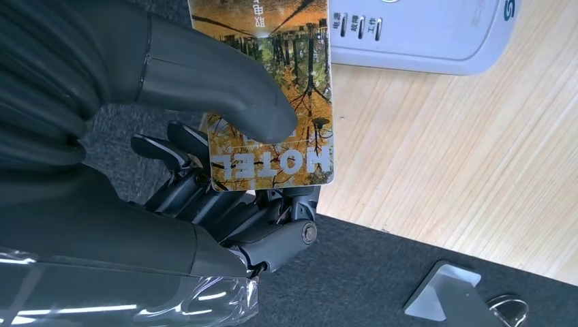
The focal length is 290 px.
By what amount is the spot at 341,123 deeper than the spot at 429,56? Report lengths in centimeters. Number only.
3.3

Check whether the distance from the camera to the spot at 495,18 exceeds 8.9 cm. Reply YES or NO.
YES.

Tell me how far into the scene the spot at 510,18 sits, measured from the camera. Report lengths in centimeters. Number only.
13.8

How far into the scene is the spot at 297,195, counting from the camera? Report lengths in centimeters. Number only.
13.4

What distance separates the spot at 297,195 from the spot at 341,123? Report lengths in centimeters. Number only.
6.3

Camera-to-spot at 502,20 range? Report lengths in centimeters. Number only.
13.7

